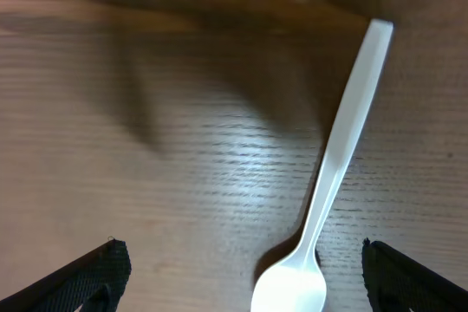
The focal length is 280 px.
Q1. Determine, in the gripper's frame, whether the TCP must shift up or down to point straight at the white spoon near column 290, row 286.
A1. In the gripper's own frame, the vertical direction toward the white spoon near column 290, row 286 is down.

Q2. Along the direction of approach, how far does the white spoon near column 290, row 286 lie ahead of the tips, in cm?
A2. 3.2 cm or so.

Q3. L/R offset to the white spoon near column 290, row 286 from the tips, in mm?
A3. 26 mm right to line up with the white spoon near column 290, row 286.

